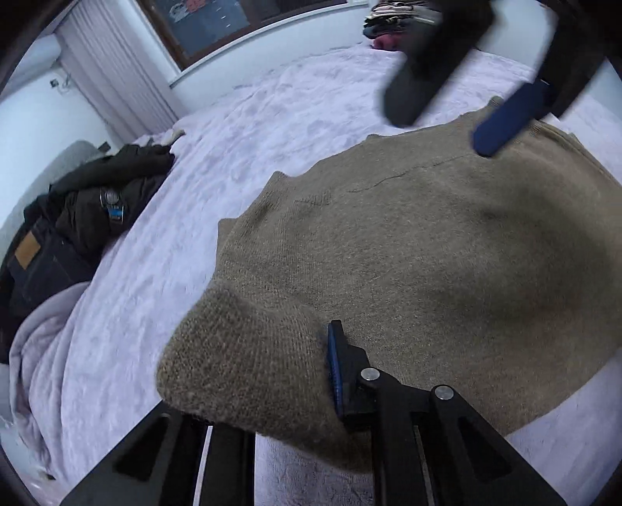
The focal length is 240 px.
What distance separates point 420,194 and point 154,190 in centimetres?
47.5

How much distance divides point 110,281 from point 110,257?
0.254 feet

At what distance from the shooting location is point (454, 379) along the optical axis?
3.69 inches

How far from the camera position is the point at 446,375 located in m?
0.096

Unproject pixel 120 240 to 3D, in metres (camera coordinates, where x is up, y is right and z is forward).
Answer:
(0.042, -0.357, 0.338)

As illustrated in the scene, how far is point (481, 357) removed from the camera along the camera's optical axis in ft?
0.305

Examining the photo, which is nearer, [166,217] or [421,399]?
[421,399]

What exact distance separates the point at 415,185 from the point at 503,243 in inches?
3.14

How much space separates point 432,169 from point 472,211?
5.2cm

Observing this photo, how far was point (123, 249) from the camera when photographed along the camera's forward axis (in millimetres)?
312

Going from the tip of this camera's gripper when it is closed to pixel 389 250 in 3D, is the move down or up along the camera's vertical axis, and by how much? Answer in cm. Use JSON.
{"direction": "up", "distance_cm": 4.3}

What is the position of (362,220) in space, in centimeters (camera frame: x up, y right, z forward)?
(3.0, 3.4, 16.3)

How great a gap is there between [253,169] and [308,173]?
0.088 m

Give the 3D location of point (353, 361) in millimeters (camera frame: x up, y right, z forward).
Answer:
(-37, 15, 85)

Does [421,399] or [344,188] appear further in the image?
[344,188]

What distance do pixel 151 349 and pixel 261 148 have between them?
0.872ft

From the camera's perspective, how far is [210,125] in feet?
1.426

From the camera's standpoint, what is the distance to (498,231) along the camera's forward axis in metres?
0.122

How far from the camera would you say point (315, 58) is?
49.3 centimetres

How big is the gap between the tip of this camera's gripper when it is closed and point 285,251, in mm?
54

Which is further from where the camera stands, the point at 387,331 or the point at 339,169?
the point at 339,169

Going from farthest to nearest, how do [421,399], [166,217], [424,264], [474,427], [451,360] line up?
[166,217], [424,264], [451,360], [421,399], [474,427]

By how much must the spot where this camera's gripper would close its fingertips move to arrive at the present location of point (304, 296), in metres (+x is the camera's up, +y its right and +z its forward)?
(0.015, -0.005, 0.011)

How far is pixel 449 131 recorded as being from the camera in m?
0.186

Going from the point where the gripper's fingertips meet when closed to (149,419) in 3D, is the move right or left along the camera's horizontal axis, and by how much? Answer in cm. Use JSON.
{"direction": "left", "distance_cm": 4.7}

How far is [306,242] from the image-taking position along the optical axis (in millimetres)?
163

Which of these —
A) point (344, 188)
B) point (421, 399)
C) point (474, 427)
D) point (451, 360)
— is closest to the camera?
point (474, 427)
